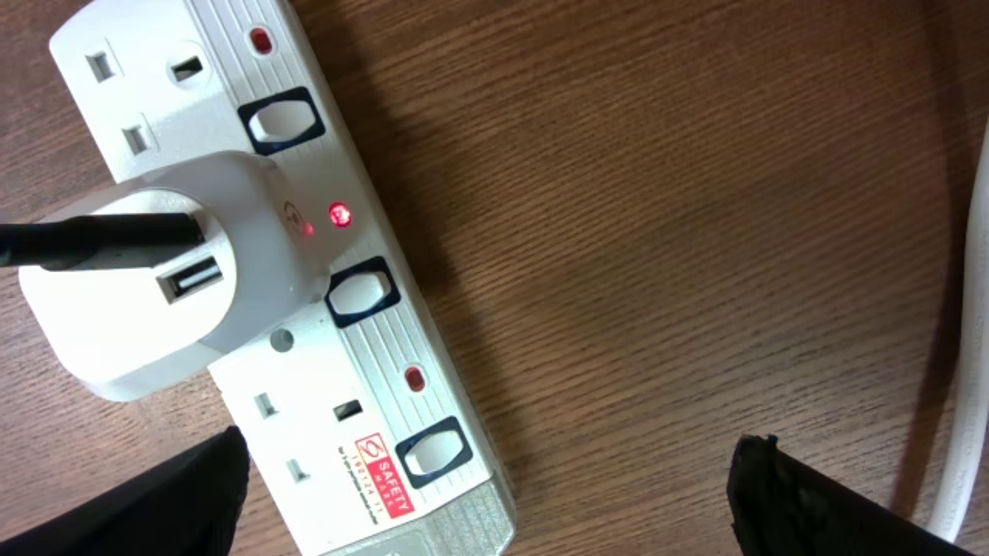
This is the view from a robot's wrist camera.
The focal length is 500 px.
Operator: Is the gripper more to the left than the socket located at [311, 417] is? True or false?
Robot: False
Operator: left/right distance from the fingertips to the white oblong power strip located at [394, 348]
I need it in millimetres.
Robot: Close to 29 mm left.
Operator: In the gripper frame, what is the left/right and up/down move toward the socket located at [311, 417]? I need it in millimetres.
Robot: Aligning the claw with the socket located at [311, 417] in the gripper's own frame takes 54 mm left and 30 mm down.
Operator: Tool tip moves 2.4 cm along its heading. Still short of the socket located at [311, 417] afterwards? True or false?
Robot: True
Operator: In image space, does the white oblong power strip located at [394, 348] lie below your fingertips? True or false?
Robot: False.
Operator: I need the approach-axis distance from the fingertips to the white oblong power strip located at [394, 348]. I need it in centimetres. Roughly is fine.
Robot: The white oblong power strip located at [394, 348]: 6 cm.
